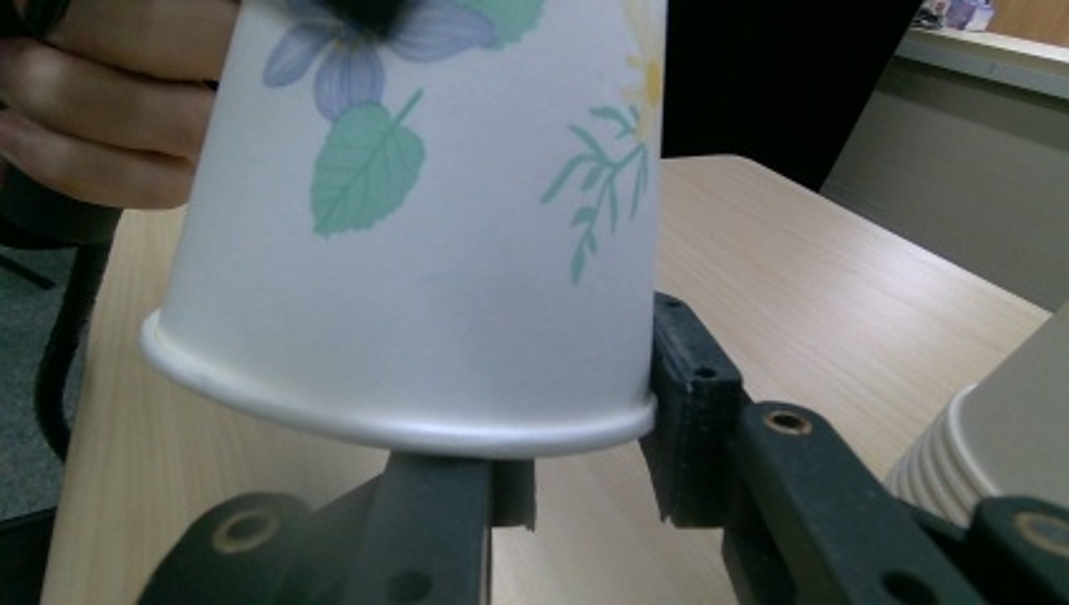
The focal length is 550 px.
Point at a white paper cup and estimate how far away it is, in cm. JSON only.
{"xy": [407, 308], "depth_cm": 6.6}
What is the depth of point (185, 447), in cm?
22.1
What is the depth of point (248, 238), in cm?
6.9
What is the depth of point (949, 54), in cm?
104.2
